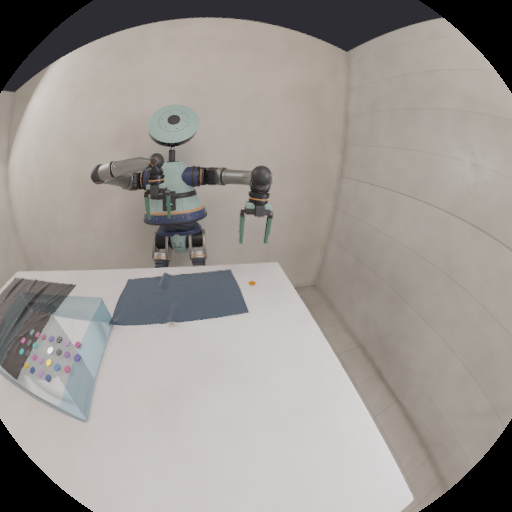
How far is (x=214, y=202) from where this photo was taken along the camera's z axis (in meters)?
1.33

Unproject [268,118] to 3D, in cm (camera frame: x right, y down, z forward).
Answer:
(9.3, -102.3, 109.2)

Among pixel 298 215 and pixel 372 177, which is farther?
pixel 298 215

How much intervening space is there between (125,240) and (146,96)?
3.843 ft

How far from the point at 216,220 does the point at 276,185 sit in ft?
1.81

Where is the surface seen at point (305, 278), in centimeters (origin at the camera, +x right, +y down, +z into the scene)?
(53.5, 24.3, 191.9)

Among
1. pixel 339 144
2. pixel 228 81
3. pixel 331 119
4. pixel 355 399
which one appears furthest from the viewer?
pixel 339 144

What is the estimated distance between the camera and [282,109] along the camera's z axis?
107.0 cm

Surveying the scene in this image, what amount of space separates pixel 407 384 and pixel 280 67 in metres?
2.48

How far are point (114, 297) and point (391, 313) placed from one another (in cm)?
156.0

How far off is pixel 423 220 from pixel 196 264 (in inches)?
56.22

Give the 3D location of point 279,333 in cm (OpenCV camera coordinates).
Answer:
(7.2, 23.6, 52.1)

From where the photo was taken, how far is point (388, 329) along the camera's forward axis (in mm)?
979

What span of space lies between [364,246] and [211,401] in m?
1.39

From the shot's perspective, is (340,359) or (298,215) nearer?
(340,359)

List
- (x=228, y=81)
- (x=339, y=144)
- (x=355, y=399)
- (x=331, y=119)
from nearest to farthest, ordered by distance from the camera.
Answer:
1. (x=355, y=399)
2. (x=228, y=81)
3. (x=331, y=119)
4. (x=339, y=144)

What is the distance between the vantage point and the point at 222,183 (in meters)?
0.90

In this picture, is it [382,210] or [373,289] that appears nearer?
[382,210]

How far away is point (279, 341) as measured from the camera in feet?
1.62

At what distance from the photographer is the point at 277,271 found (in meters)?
0.83

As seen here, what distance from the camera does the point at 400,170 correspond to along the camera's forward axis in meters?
0.82

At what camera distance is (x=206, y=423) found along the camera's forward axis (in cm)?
26.5

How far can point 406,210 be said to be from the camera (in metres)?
0.84
